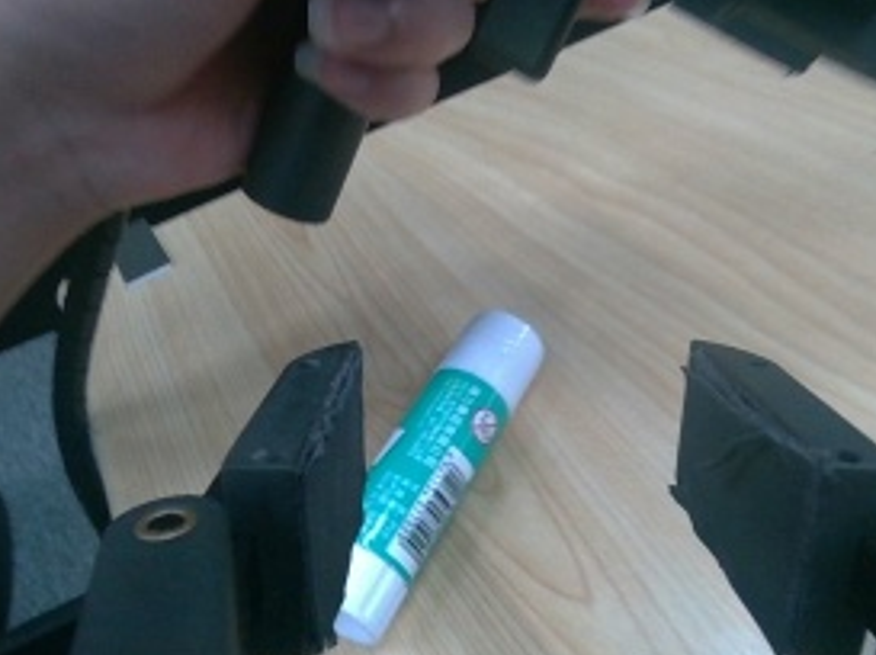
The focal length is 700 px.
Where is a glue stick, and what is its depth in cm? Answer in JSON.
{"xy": [438, 444], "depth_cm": 17.7}
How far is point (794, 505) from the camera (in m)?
0.073
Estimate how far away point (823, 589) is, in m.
0.073
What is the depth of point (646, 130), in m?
0.314
